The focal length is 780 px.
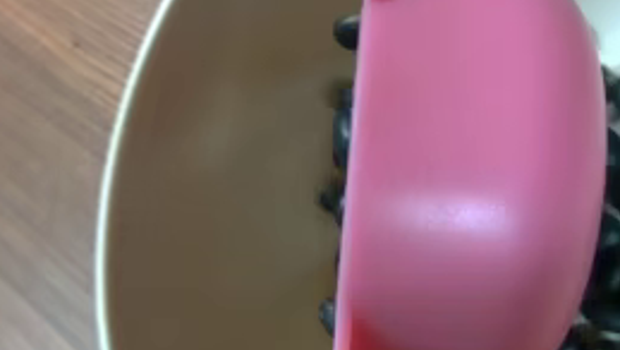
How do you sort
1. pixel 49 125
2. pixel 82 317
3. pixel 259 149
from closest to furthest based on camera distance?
pixel 259 149
pixel 82 317
pixel 49 125

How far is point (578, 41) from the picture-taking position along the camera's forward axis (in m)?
0.099

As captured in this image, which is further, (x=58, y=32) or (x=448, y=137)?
(x=58, y=32)

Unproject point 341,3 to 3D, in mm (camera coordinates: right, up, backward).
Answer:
(7, 37, -172)

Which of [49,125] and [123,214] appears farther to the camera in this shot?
[49,125]

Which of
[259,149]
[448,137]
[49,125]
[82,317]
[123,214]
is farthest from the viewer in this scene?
[49,125]

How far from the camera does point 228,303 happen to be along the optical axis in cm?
17.1

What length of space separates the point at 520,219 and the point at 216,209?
0.308 ft

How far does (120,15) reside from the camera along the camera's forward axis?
0.299m

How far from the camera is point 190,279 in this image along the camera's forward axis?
0.166 meters

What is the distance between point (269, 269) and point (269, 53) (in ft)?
0.160

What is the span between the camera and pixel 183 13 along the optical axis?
6.06 inches

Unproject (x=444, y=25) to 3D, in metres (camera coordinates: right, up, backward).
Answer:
(0.016, 0.018, -0.095)

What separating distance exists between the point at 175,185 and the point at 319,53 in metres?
0.045

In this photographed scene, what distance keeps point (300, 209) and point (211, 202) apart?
2.4 cm

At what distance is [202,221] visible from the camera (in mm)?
170

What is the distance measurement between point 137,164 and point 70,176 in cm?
15.5

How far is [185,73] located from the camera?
160mm

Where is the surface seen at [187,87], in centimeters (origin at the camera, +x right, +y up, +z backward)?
(-2.5, 1.8, -16.2)

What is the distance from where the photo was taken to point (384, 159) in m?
0.090

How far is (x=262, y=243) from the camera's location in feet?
0.588

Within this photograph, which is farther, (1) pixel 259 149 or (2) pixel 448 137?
(1) pixel 259 149
